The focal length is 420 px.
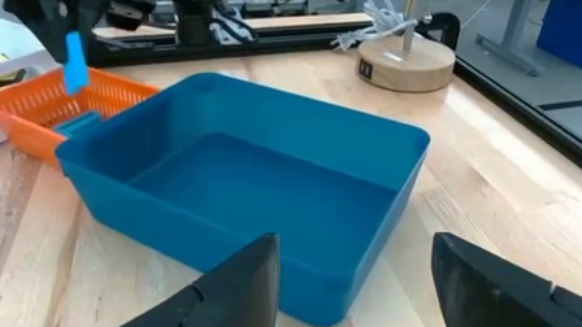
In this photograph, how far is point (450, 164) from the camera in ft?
1.411

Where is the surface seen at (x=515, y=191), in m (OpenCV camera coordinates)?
(0.217, 0.027, 0.393)

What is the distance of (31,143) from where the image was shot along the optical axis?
0.409 meters

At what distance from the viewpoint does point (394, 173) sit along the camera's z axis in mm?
387

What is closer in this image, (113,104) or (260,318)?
(260,318)

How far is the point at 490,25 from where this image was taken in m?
3.393

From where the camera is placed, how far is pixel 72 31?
404 millimetres

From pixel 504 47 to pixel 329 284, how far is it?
10.480ft

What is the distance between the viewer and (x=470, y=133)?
0.481 m

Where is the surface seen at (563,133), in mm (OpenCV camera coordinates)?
(302, -34, 448)

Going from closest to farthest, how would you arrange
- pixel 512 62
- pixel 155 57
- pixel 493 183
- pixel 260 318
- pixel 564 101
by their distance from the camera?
pixel 260 318 < pixel 493 183 < pixel 155 57 < pixel 564 101 < pixel 512 62

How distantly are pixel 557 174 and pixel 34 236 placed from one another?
1.604 feet

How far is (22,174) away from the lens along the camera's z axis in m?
0.417

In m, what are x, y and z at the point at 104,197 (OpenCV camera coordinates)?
(-0.138, 0.026, 0.320)

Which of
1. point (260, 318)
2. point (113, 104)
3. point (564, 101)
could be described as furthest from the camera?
point (564, 101)

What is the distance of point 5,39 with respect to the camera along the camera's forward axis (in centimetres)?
55.0

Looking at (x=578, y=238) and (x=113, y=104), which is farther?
(x=113, y=104)

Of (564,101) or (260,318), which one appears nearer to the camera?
(260,318)

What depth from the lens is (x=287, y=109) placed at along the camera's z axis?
41.9cm

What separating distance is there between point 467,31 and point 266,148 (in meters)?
3.330

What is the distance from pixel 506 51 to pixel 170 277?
3.147 metres

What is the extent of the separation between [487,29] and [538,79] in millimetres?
848

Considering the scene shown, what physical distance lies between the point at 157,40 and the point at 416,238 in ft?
1.689
